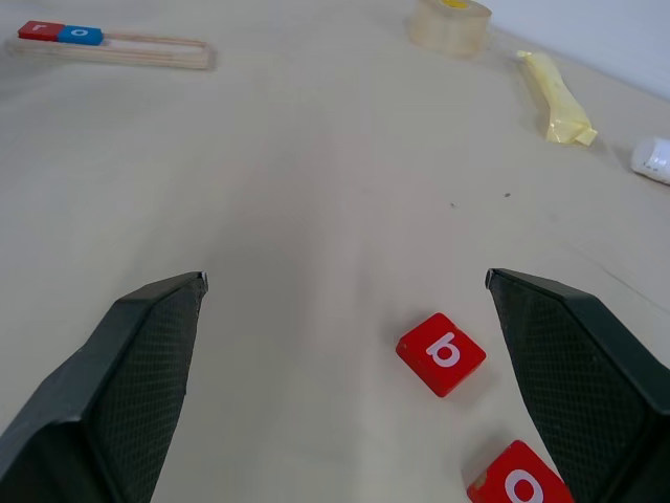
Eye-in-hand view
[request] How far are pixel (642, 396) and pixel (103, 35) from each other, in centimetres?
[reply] 47.2
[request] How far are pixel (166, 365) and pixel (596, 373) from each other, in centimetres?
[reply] 7.3
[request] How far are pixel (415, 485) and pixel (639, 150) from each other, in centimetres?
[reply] 36.2
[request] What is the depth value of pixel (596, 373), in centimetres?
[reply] 6.4
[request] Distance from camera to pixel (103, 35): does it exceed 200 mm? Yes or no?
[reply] Yes
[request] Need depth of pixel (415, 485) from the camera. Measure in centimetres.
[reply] 15.6
